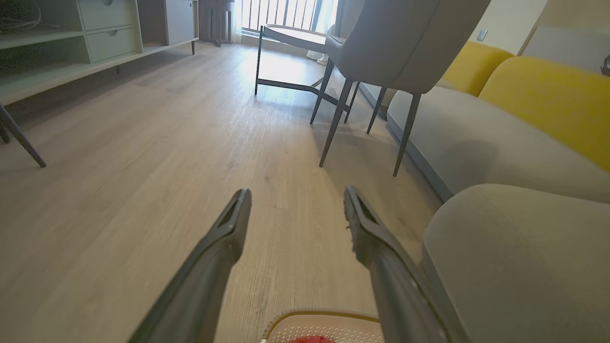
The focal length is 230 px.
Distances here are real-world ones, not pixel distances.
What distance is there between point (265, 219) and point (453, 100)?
3.920 feet

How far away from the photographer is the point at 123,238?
642mm

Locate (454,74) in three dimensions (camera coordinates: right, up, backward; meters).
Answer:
(1.250, 0.737, -1.890)

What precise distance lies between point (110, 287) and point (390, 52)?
108.7 cm

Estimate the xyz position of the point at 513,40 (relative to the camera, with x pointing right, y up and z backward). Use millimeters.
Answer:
(1713, 1003, -1810)

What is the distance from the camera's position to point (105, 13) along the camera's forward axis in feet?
3.976

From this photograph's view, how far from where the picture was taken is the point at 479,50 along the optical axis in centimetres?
174.1

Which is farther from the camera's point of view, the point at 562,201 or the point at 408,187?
the point at 408,187

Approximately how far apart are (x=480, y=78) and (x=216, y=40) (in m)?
3.021

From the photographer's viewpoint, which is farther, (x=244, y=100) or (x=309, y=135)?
(x=244, y=100)

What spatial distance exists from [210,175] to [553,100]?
1778 millimetres

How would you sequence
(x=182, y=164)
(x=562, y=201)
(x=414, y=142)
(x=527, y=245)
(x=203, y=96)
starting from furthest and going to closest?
(x=203, y=96)
(x=414, y=142)
(x=182, y=164)
(x=562, y=201)
(x=527, y=245)

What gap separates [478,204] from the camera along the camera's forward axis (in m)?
0.546

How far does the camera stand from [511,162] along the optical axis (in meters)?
0.754

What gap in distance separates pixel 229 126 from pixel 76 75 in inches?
30.76

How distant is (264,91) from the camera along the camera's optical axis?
74.23 inches

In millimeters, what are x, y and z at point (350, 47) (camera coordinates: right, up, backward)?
(181, 449, -897)

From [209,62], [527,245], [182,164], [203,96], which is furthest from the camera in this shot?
[209,62]

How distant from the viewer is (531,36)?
66.74 inches

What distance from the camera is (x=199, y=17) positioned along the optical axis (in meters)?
3.001

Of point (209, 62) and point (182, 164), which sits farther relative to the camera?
point (209, 62)

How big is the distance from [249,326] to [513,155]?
0.962 metres

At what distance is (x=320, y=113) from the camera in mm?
1703
